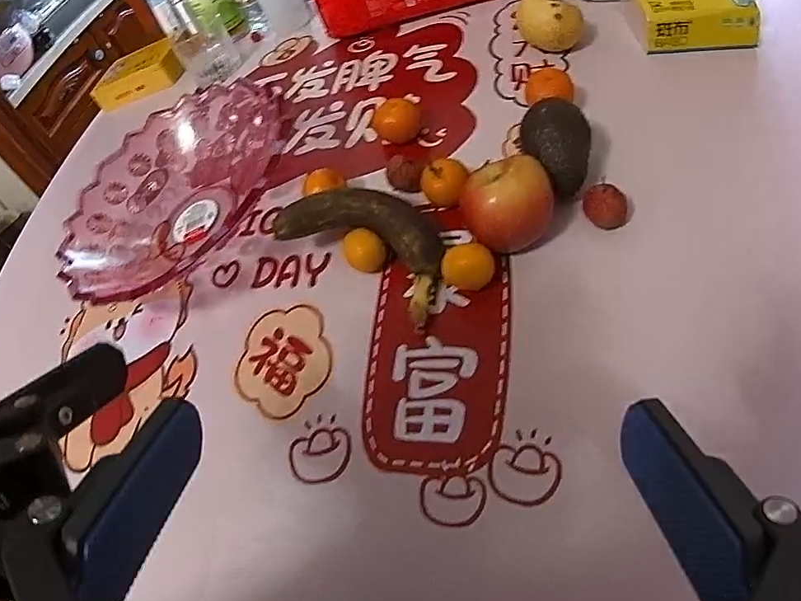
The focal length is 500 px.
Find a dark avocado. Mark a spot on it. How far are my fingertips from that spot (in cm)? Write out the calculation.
Where the fingertips would meet: pixel (415, 394), depth ≈ 12.9 cm
Dark avocado: pixel (554, 132), depth ≈ 35.1 cm
Ahead = object depth − fingertip depth = 35.1 − 12.9 = 22.2 cm
Right of the fingertips ≈ 10.3 cm
Down from the fingertips ≈ -12.7 cm
Total distance = √(ahead² + right² + down²) = √(22.2² + 10.3² + (-12.7)²) = 27.6 cm
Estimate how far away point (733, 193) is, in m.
0.327
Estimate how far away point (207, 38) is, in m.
0.627
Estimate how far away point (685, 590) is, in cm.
19.6
